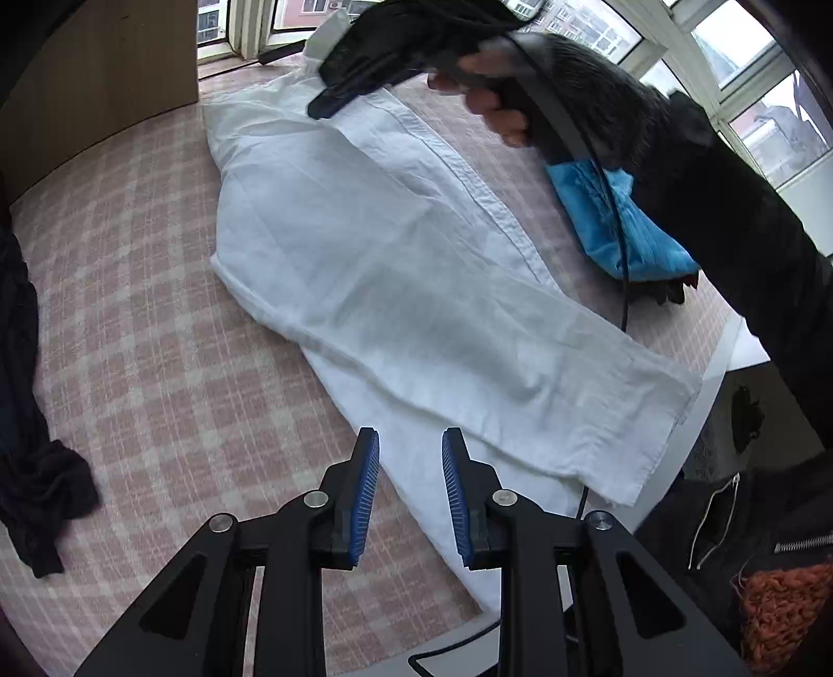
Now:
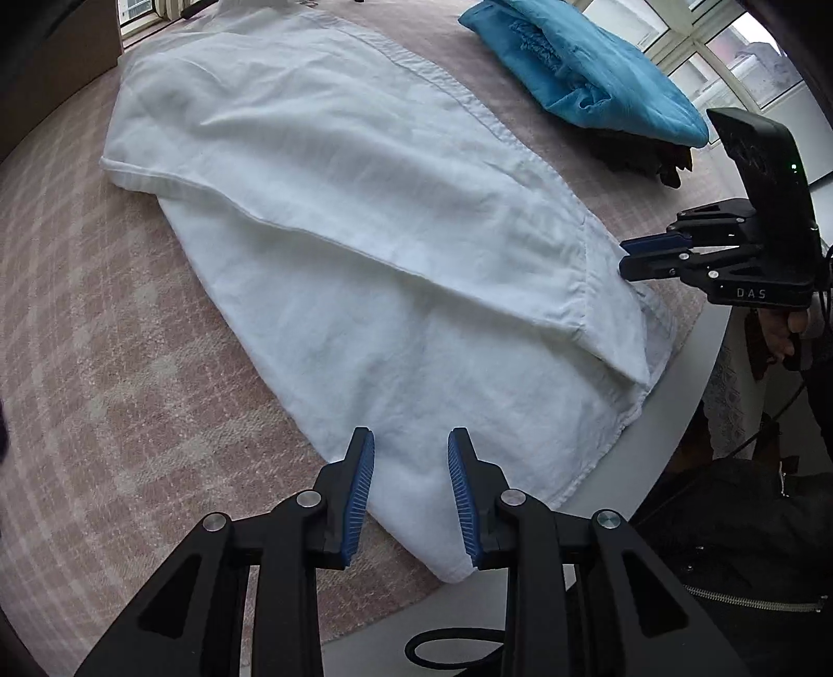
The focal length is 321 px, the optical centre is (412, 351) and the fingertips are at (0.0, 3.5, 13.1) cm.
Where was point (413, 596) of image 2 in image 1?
[457, 622]
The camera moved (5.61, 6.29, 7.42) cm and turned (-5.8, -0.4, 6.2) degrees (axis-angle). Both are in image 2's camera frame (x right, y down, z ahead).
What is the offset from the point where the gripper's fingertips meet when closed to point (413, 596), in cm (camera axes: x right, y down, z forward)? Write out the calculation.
Match in image 1: (457, 622)
Lens distortion: too large to triangulate
Estimated depth: about 12.4 cm
Right of the camera: about 0.0 cm
Down from the camera: about 12.1 cm
From the fingertips = (right, down, depth) - fingertips = (0.0, 12.1, 12.4) - (0.0, 3.5, 13.1) = (0.0, 8.6, -0.7) cm
Between the fingers? no
